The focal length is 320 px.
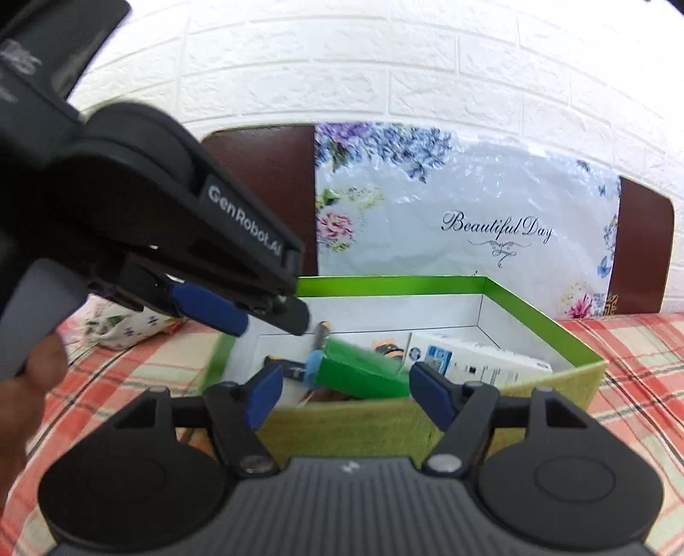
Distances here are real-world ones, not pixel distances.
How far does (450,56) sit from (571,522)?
46.5 cm

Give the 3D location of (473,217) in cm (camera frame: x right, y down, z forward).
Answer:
(15.2, -9.7, 36.7)

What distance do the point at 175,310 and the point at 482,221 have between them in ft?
1.155

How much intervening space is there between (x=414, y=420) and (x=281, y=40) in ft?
1.468

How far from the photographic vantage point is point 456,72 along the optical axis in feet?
1.071

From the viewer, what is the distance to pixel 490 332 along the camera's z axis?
1.124ft

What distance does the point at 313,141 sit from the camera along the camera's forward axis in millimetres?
344

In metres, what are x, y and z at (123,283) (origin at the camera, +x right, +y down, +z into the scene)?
(-0.104, -0.005, 0.119)

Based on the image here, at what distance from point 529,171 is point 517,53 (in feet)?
0.613

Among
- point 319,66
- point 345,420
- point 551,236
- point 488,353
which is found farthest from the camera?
point 551,236

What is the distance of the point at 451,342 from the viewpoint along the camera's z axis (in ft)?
0.744

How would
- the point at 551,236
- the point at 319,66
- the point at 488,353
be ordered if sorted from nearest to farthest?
the point at 488,353, the point at 319,66, the point at 551,236

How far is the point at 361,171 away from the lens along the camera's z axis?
0.350 m

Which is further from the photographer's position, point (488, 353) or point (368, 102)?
point (368, 102)

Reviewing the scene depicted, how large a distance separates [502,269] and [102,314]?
502 mm

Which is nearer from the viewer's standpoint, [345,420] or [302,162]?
[345,420]

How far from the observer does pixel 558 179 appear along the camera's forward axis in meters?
0.349

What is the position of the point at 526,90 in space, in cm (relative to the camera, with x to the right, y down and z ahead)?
(24.8, -28.9, 32.9)

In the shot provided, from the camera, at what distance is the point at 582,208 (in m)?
0.360

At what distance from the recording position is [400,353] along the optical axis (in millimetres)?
277

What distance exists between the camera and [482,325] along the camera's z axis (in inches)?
14.16

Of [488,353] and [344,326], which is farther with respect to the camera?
[344,326]

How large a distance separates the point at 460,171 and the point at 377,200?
110 mm
